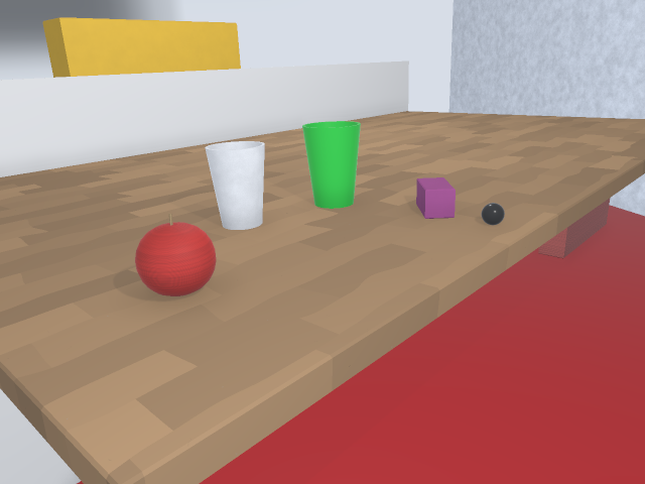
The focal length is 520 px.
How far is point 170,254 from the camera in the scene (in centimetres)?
43.0

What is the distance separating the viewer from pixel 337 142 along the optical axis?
68.5cm

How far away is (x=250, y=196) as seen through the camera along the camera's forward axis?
63.3cm

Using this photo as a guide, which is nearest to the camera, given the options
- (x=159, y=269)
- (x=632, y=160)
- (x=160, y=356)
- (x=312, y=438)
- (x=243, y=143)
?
(x=160, y=356)

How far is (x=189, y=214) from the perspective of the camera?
72.6 cm

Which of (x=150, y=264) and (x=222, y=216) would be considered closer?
(x=150, y=264)

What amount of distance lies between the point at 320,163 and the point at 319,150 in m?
0.018

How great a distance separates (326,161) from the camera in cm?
69.7

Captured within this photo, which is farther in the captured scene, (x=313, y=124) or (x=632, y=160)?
(x=632, y=160)

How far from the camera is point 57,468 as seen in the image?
1.263m

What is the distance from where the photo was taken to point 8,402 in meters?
1.148

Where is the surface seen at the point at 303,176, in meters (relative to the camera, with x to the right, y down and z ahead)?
(-0.034, -0.117, 0.935)

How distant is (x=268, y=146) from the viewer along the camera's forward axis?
1.300 metres

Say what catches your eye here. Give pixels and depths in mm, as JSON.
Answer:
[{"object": "cup", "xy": [333, 161], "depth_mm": 696}, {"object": "block", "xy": [435, 198], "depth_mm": 649}, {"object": "ball", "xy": [493, 214], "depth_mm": 608}]

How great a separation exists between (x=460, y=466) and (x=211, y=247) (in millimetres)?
1113

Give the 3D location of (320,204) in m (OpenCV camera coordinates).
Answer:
(-0.002, -0.053, 0.729)

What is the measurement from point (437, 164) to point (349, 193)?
0.333 metres

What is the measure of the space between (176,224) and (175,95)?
949 millimetres
